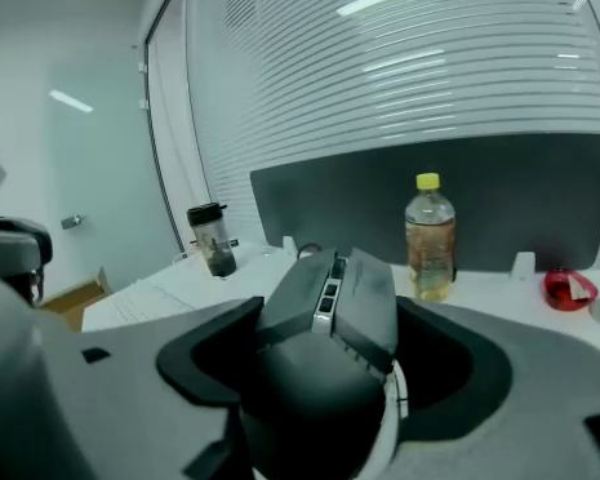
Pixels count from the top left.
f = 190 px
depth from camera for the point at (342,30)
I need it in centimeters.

Its depth is about 25.7 cm.

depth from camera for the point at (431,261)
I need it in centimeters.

Its depth is about 24.5 cm.

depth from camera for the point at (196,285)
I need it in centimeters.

Its depth is about 51.7 cm.

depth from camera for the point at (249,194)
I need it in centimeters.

Its depth is about 64.8 cm.

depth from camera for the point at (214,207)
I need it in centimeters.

Its depth is about 48.1 cm.

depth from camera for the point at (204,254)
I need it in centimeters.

Its depth is about 52.2 cm.

